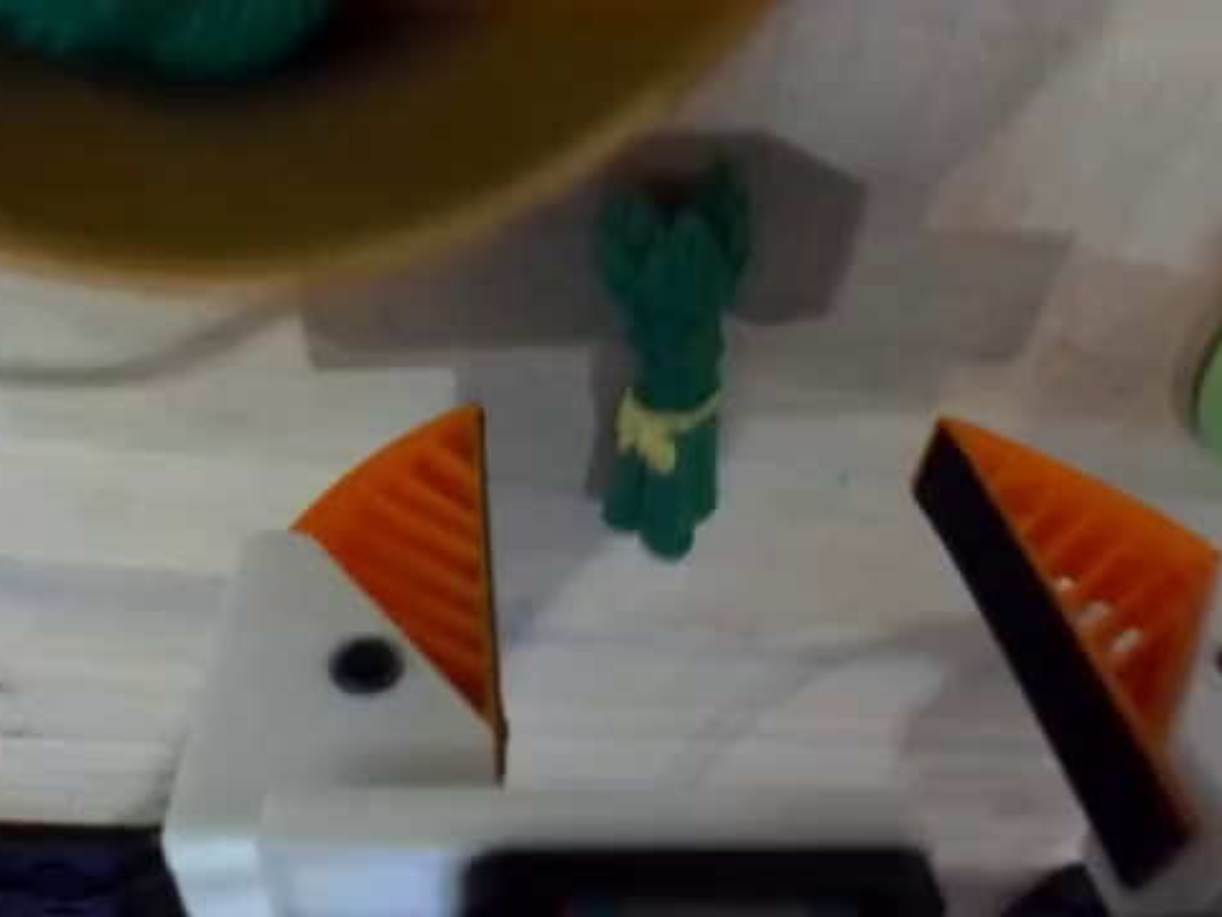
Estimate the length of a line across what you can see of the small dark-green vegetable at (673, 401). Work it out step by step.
True size ≈ 9.6 cm
Endpoints: (673, 179), (673, 559)
Size in the image = 559 - 179 = 380 px
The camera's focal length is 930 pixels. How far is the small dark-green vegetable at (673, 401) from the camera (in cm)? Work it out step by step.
Depth = focal length * true size / size in the image = 930 * 9.6 / 380 = 23.5 cm
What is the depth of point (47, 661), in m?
0.288
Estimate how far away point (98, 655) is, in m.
0.288
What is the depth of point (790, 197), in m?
0.218
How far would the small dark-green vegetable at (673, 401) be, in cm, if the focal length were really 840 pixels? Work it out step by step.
Depth = focal length * true size / size in the image = 840 * 9.6 / 380 = 21.2 cm
